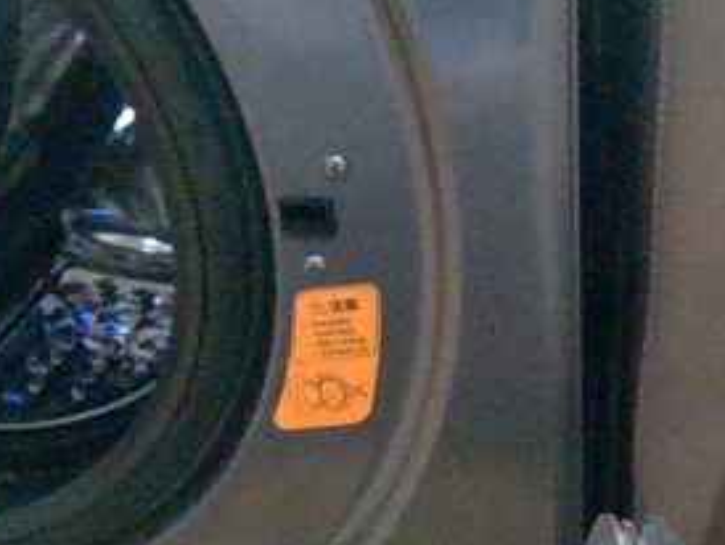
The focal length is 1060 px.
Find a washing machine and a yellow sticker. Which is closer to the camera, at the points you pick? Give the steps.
Washing machine: pixel (125, 445), depth ≈ 40.9 cm
Yellow sticker: pixel (337, 321), depth ≈ 36.1 cm
Compare the depths: 36.1 < 40.9
Closer to the camera: yellow sticker
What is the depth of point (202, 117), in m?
0.33
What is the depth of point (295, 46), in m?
0.31
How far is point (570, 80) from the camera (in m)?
0.32
